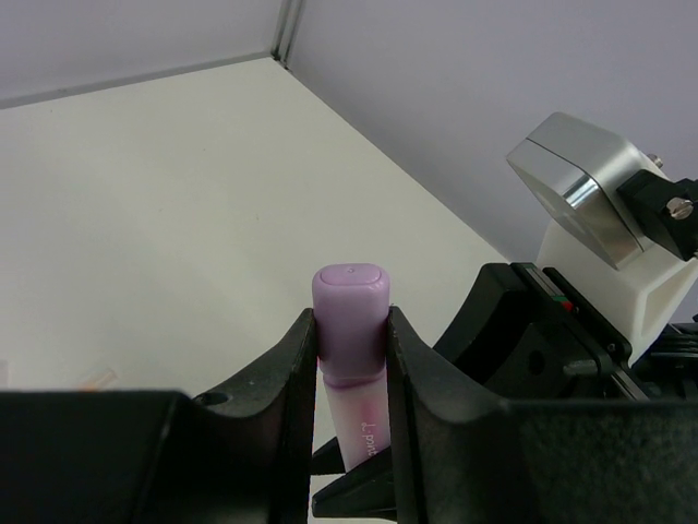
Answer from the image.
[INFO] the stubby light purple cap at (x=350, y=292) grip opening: 2.1 centimetres
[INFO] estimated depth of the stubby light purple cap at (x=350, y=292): 12.6 centimetres
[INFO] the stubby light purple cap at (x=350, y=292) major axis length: 3.8 centimetres
